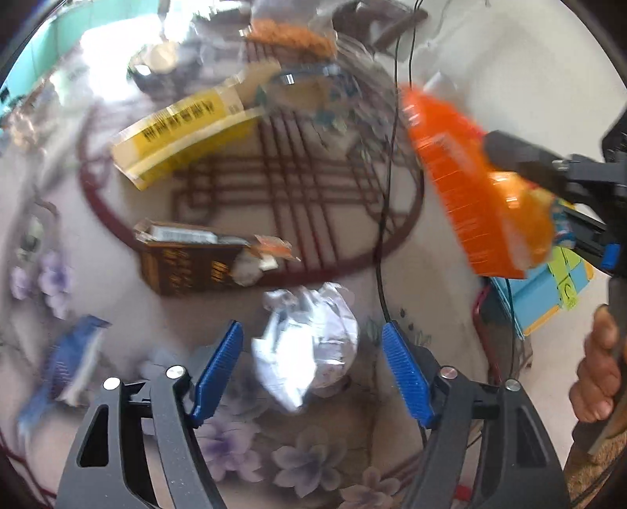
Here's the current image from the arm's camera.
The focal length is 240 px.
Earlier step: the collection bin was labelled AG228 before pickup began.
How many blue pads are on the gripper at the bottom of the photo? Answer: There are two blue pads on that gripper.
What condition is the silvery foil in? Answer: Crumpled up
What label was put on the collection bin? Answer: AG228
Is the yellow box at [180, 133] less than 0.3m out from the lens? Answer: yes
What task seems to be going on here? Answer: Someone seems to be picking up wrappers and other litter from a patterned surface with hand-held grippers.
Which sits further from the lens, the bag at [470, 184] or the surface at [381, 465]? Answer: the surface at [381, 465]
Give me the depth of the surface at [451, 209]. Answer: approximately 0.097m
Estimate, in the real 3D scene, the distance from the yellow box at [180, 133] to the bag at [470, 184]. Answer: approximately 0.188m
